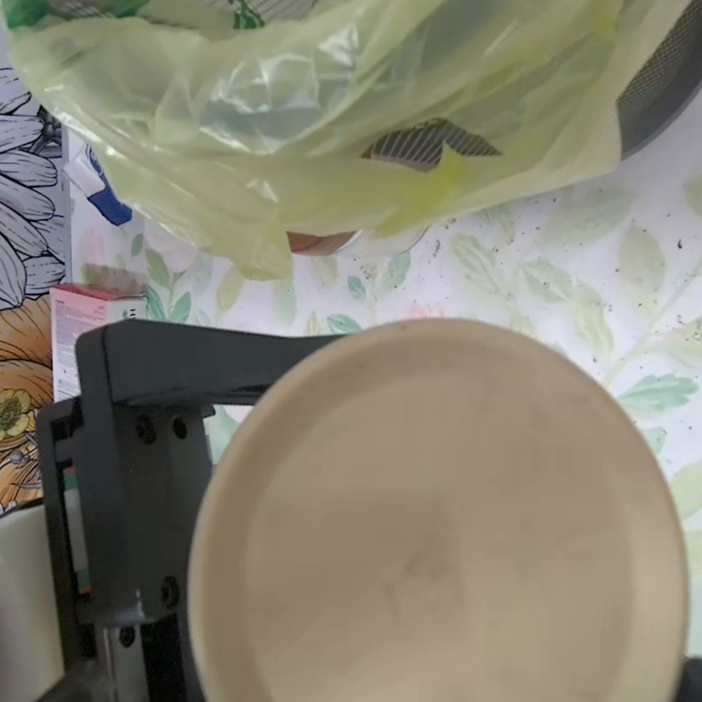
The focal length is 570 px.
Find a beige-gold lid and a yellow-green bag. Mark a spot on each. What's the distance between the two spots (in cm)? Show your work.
Beige-gold lid: at (440, 566), depth ≈ 9.5 cm
Yellow-green bag: at (463, 73), depth ≈ 11.3 cm
Difference in the image plane ≈ 8.5 cm
Depth difference = 11.3 − 9.5 = 1.8 cm
Distance = √(difference in the image plane² + depth difference²) = √(8.5² + 1.8²) = 8.7 cm
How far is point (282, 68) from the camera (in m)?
0.112
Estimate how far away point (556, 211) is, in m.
0.365
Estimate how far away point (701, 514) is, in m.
0.345
